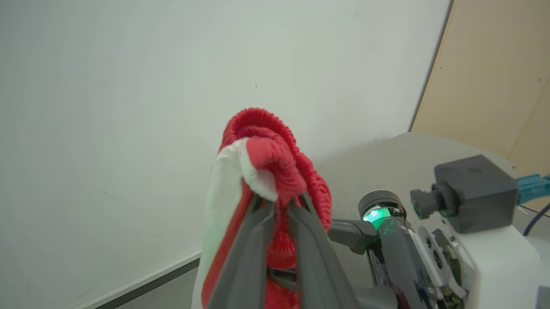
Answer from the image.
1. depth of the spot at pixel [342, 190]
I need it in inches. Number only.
23.5
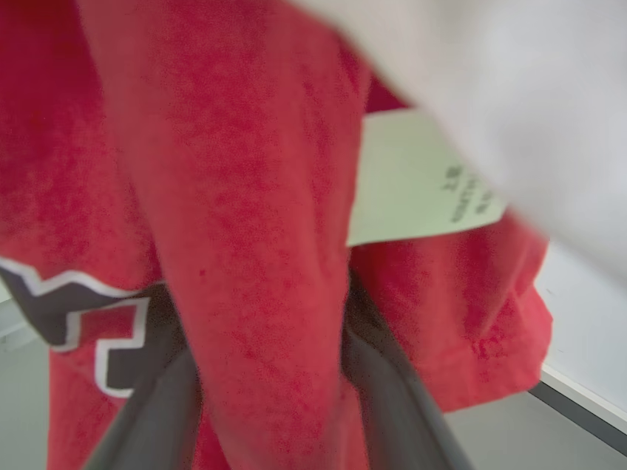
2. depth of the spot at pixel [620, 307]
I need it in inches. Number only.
18.6
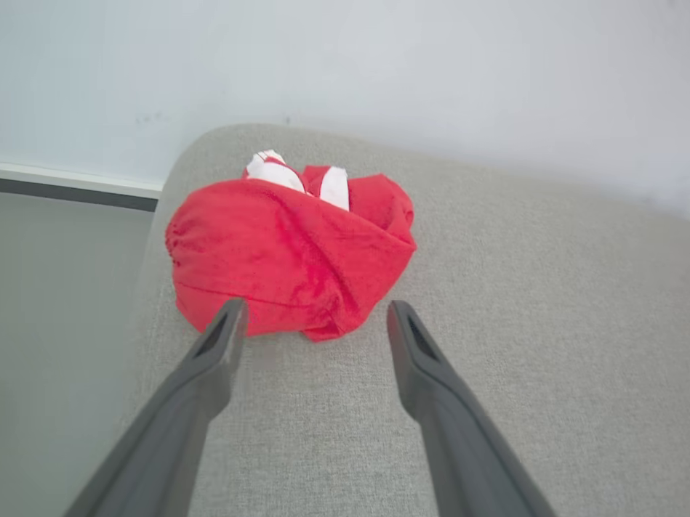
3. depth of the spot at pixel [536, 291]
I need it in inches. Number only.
13.1
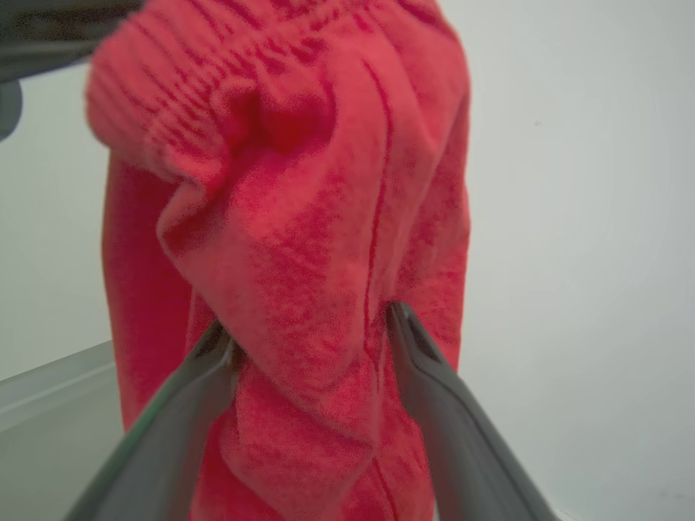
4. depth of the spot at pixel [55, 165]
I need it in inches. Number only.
21.0
